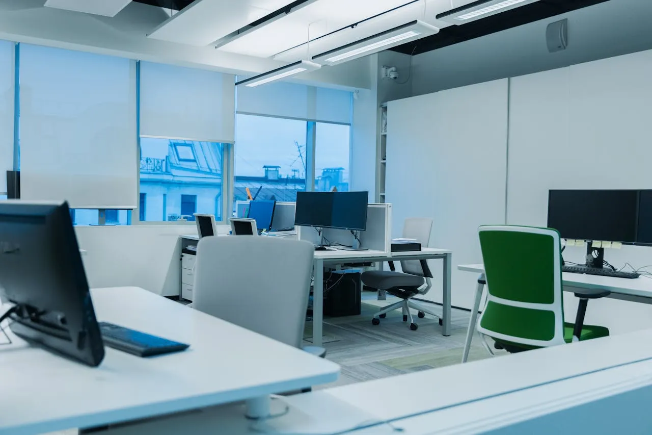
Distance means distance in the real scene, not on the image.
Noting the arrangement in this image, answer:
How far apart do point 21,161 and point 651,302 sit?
5954 mm

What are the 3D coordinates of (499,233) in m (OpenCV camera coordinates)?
(0.92, 0.08, 2.92)

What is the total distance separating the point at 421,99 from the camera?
23.4 ft

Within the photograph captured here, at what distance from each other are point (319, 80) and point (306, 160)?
1.23m

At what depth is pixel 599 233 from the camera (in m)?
3.79

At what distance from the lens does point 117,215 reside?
6.75 m

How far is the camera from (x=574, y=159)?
17.7ft

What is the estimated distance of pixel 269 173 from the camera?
7.86 metres

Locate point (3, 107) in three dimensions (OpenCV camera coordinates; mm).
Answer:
(-3453, -1179, 5945)

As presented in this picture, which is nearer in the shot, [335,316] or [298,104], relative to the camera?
[335,316]

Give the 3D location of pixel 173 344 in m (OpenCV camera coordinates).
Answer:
(-0.35, 0.29, 1.27)

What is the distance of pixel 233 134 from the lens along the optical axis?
7.38m

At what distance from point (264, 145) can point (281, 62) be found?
1158mm

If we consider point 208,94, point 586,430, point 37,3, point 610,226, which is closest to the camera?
point 586,430

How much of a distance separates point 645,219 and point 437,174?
343cm

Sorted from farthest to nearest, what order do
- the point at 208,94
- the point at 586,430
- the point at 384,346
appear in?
the point at 208,94 → the point at 384,346 → the point at 586,430

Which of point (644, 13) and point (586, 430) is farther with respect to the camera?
point (644, 13)

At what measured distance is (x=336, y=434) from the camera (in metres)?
1.10

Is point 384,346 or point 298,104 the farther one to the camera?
point 298,104

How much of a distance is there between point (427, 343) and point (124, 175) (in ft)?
13.4

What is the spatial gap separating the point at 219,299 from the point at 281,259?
30 cm

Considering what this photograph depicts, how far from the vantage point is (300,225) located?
5555 millimetres

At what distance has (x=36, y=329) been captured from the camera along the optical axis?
1.25 meters
